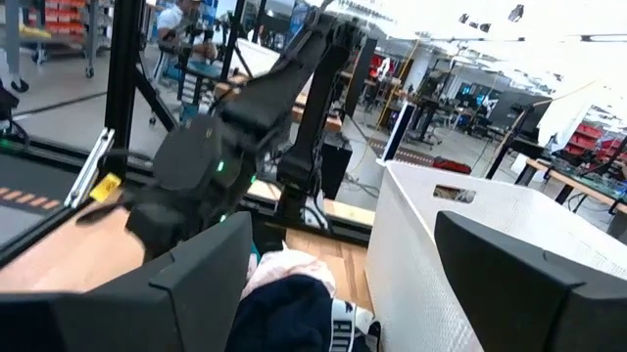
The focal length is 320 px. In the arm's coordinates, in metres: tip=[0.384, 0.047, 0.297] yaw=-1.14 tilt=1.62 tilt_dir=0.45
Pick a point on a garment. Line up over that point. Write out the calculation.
Garment: at (290, 262)
Where the gripper would land: below the picture
Offset right in the picture ≈ 0.024 m
Offset up in the picture ≈ 0.323 m
Picture right, in the arm's axes = (cos(yaw), sin(yaw)) = (cos(-1.14), sin(-1.14)) = (0.418, -0.909)
Picture up, in the arm's axes = (-sin(yaw), cos(yaw)) = (0.909, 0.418)
Move = offset right · picture right + offset up · picture up = 0.024 · (0.418, -0.909) + 0.323 · (0.909, 0.418) = (0.304, 0.113) m
Target = tip + move = (0.384, 0.047) + (0.304, 0.113) = (0.688, 0.160) m
Length of the move = √(0.304² + 0.113²) = 0.324 m
Lined up before the move (within 0.02 m)? 0.324 ≥ 0.02, so no
